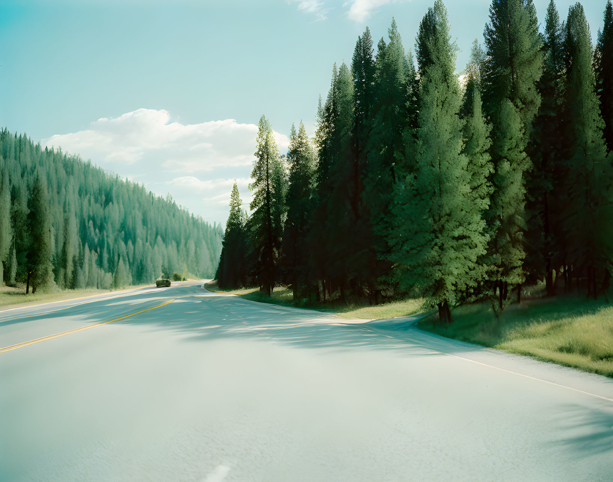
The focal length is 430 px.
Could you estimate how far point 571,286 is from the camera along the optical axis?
23328 mm

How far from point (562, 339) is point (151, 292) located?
58.6 meters

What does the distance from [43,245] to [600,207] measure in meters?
65.9

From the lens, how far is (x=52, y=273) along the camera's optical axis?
209 feet

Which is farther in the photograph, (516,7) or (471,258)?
(516,7)

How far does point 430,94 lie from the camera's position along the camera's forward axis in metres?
18.7

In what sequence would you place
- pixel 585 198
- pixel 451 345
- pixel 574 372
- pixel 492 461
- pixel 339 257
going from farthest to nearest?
pixel 339 257 > pixel 585 198 > pixel 451 345 > pixel 574 372 > pixel 492 461

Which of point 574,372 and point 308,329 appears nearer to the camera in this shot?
point 574,372

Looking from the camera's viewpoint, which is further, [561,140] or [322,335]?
[561,140]

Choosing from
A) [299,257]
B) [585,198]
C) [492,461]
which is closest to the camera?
[492,461]

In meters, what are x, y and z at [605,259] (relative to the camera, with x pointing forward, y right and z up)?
(19.64, 13.56, -0.82)

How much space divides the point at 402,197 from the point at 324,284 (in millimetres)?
19625

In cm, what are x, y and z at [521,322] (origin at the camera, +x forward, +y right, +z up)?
(1700, 843, -318)

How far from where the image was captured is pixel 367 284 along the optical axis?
105ft

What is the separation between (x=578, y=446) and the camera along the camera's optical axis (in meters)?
4.70

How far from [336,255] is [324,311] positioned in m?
5.27

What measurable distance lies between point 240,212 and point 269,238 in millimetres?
33467

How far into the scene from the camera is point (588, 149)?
20.4 m

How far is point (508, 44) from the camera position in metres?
24.0

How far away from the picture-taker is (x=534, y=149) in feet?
76.1

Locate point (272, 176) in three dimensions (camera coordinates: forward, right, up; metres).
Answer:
(46.38, -3.61, 6.86)

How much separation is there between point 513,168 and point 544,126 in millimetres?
5670

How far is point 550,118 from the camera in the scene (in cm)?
2423
